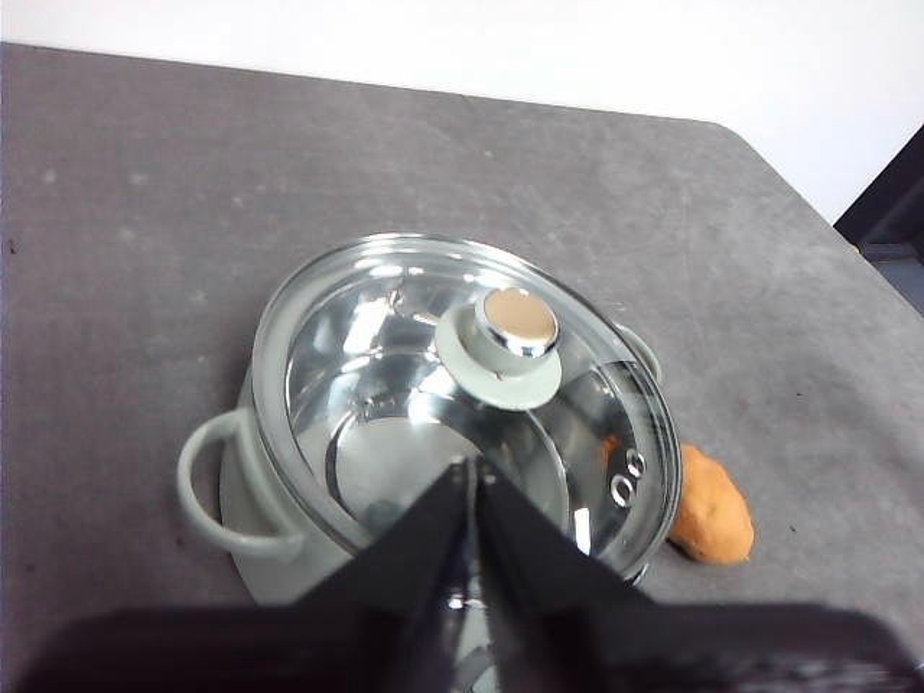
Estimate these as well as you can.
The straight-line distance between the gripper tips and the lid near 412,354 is 0.32 m.
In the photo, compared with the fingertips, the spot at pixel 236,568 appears lower.
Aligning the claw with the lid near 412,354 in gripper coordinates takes 0.04 m left and 0.09 m down.
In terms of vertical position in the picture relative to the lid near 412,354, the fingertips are further down.
